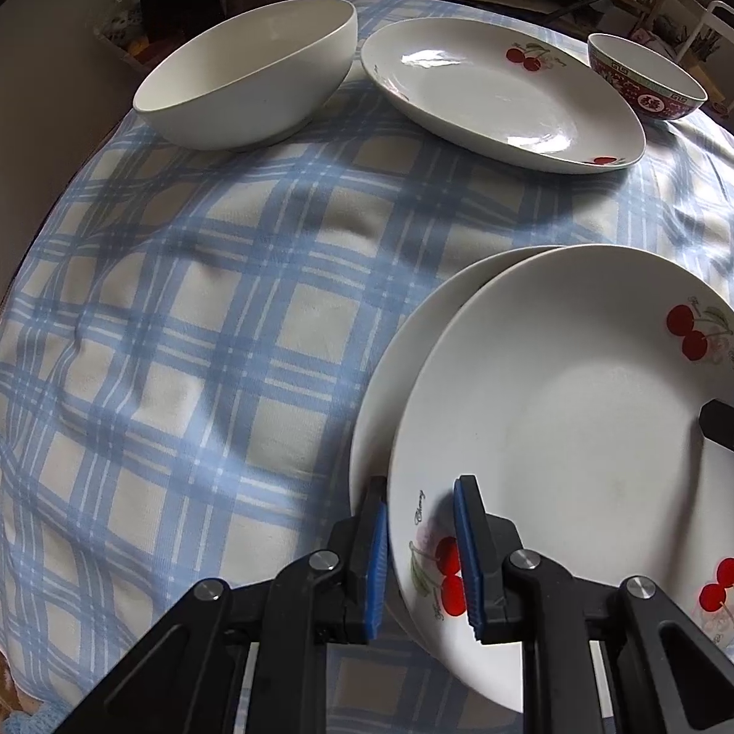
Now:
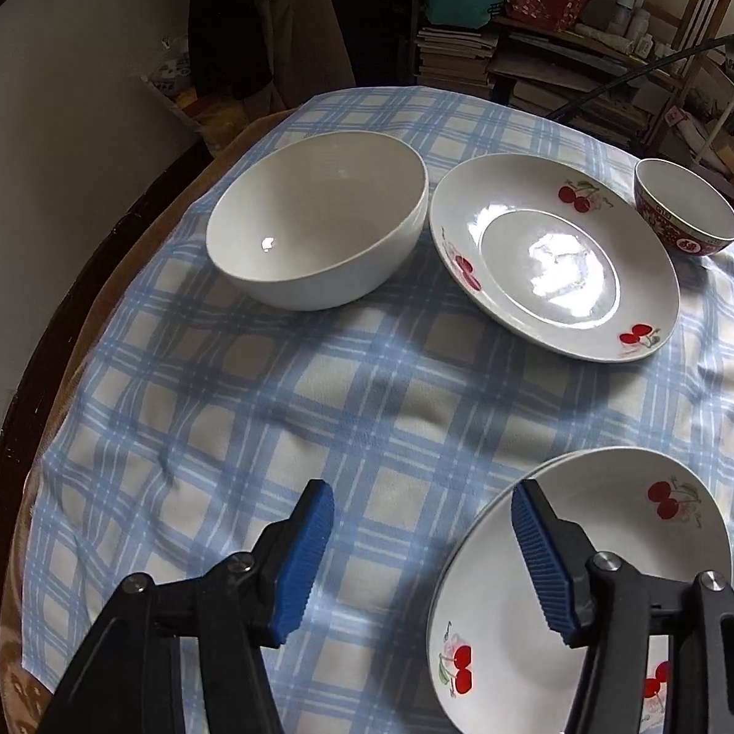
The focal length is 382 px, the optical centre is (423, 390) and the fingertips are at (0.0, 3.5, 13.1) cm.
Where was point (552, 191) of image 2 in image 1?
[499, 52]
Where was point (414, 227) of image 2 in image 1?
[339, 55]
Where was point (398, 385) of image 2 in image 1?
[319, 194]
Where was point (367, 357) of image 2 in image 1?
[288, 175]
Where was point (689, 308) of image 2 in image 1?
[658, 155]
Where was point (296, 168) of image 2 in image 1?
[231, 39]
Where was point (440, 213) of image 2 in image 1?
[375, 55]
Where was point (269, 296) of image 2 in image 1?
[183, 132]
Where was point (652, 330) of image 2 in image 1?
[617, 159]
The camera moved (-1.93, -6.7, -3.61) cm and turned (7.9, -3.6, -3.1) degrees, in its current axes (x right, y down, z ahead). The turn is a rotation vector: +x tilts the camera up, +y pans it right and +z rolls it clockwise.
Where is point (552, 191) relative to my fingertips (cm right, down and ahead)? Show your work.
In image 1: (499, 52)
Lens distortion: too large to triangulate
Depth by eye ≈ 27.3 cm
Right of the camera ≈ 10.7 cm
Down from the camera ≈ -16.5 cm
Offset = (right, down, depth) − fingertips = (10.7, -16.5, 27.3) − (0.0, 3.5, 13.1) = (10.7, -20.0, 14.2) cm
Between the fingers? no
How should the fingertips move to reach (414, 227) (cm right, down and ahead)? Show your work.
In image 1: (339, 55)
Lens distortion: too large to triangulate
Depth by eye ≈ 18.7 cm
Right of the camera ≈ -0.5 cm
Down from the camera ≈ -8.5 cm
Offset = (right, down, depth) − fingertips = (-0.5, -8.5, 18.7) − (0.0, 3.5, 13.1) = (-0.5, -12.0, 5.6) cm
Between the fingers? no
